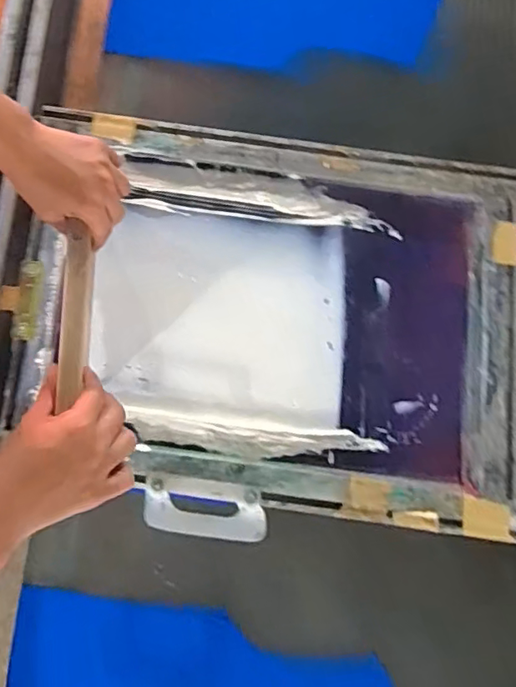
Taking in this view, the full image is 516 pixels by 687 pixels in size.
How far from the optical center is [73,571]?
628 mm

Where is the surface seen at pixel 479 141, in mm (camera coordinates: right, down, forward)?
(274, -260, 698)

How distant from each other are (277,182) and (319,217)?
6.4 cm

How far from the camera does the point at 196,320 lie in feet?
2.073

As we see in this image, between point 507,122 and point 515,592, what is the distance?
530 millimetres

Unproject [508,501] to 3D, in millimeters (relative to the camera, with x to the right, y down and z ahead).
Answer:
(247, 145, 692)

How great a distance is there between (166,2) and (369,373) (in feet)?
1.711

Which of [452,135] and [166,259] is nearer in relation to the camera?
[166,259]

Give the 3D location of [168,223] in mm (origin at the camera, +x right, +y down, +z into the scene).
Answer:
(-105, -141, 611)

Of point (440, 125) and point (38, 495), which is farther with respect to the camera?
point (440, 125)

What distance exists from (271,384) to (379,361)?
0.416 ft

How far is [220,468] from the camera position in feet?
2.048

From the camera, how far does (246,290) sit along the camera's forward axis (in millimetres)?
641

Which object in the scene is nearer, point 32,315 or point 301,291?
point 32,315

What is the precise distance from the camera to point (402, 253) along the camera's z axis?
67.1cm

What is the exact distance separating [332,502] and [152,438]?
19.7 cm

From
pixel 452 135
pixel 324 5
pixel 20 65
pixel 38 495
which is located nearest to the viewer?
pixel 38 495

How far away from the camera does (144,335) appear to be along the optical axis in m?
0.622

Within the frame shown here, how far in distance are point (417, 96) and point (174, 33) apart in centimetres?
31.7

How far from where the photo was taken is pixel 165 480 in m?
0.609

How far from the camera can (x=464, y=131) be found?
2.274ft

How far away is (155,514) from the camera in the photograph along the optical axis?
58.7 centimetres

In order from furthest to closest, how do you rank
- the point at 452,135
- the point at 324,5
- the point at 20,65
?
the point at 452,135 > the point at 324,5 > the point at 20,65
